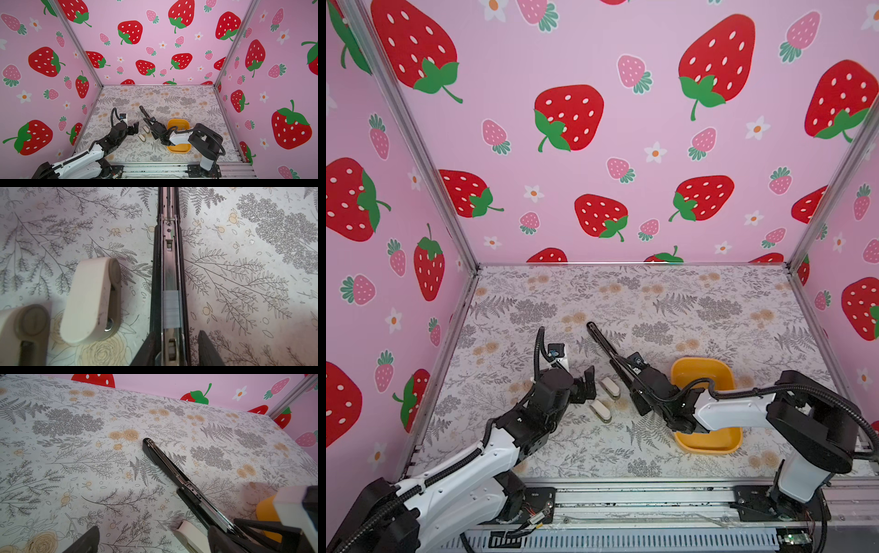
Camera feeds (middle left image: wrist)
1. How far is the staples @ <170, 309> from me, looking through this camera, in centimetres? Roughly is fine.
9 cm.
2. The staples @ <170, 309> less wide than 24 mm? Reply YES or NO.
YES.
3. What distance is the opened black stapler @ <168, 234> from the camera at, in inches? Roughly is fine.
5 in.
